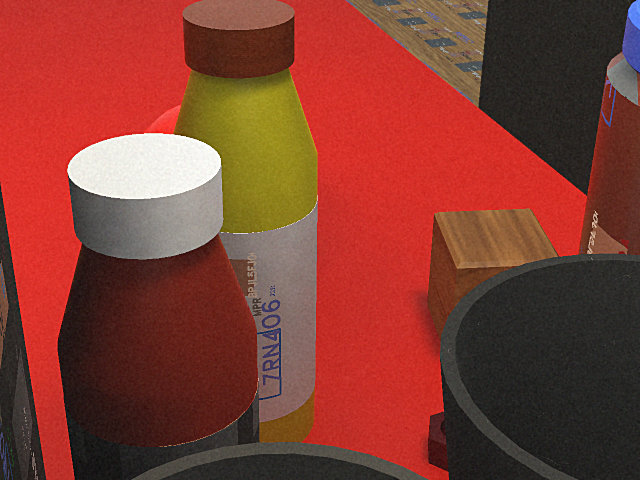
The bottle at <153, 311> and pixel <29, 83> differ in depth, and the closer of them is the bottle at <153, 311>.
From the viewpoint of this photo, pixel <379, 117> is 57.0 centimeters away.
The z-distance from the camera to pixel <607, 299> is 24.4 centimeters.
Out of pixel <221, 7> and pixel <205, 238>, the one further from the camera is pixel <221, 7>.
